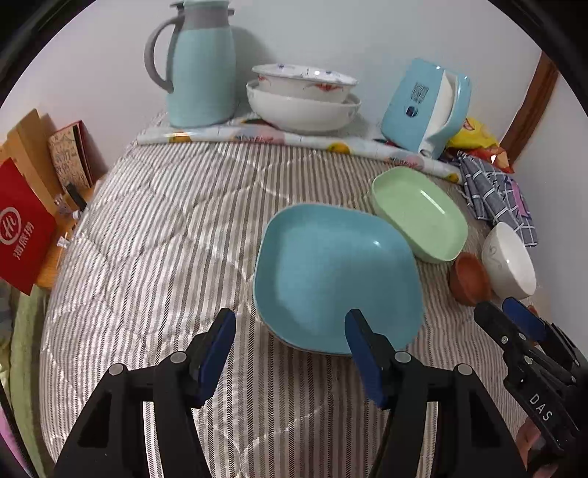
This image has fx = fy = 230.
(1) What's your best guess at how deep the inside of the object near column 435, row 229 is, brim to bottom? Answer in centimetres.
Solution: 2.8
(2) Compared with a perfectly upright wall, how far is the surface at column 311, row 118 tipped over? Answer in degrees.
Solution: 15
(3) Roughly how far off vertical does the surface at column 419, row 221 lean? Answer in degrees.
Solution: 90
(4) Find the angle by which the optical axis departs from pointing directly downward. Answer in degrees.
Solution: 36
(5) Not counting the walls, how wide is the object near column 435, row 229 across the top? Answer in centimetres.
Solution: 14.4
